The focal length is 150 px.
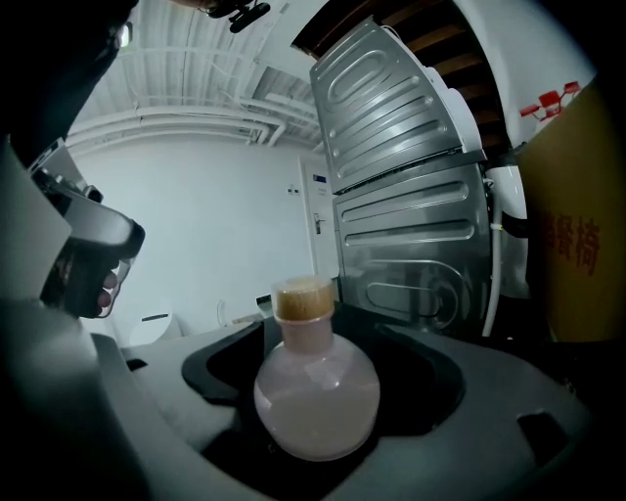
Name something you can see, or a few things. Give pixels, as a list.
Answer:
- round pale-pink bottle [315, 397]

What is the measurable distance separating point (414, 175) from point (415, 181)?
0.02m

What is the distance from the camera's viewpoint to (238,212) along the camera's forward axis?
165.8 cm

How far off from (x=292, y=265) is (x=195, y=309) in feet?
4.43

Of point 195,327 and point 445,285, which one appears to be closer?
point 445,285

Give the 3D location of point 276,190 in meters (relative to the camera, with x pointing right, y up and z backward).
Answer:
(-0.548, 0.863, -1.944)

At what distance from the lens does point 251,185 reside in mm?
1751

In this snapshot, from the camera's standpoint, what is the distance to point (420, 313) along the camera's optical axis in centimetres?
36.9

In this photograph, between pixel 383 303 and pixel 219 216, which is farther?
pixel 219 216

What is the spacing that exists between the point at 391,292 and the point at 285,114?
229.6 centimetres

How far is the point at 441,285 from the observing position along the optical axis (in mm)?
318

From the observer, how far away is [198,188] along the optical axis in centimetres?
137.7

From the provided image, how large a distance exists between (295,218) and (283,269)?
75.5 centimetres

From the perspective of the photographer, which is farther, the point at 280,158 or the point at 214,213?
the point at 280,158

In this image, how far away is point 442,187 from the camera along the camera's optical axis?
283 mm

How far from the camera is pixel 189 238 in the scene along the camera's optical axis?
4.382 feet

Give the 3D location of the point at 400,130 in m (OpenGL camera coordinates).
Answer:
(0.246, 0.352, -0.322)

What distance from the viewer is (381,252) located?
0.45 meters
